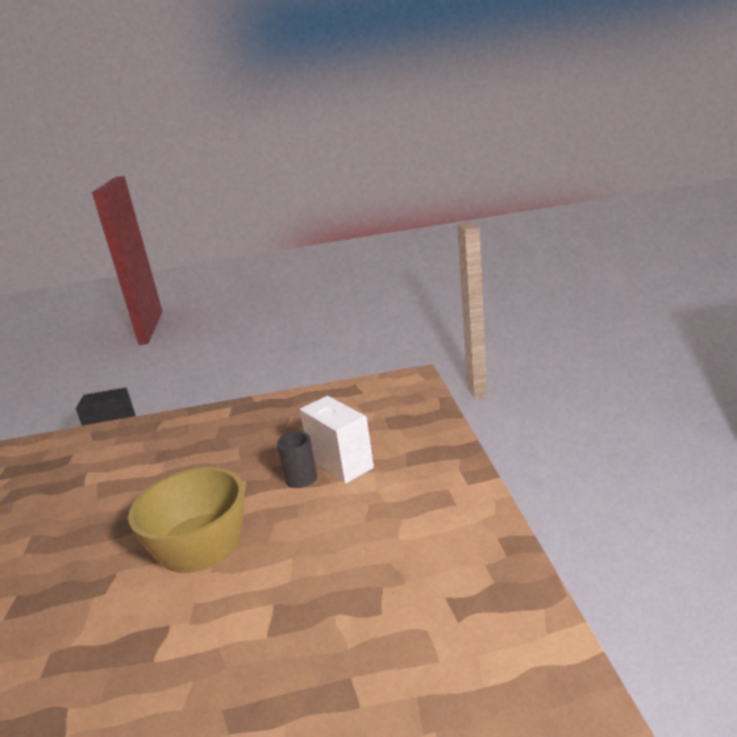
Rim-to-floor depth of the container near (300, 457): 5cm
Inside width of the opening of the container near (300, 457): 3cm
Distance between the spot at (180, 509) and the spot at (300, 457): 14cm
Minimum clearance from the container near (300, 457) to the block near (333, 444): 1cm
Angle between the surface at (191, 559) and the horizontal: 73 deg
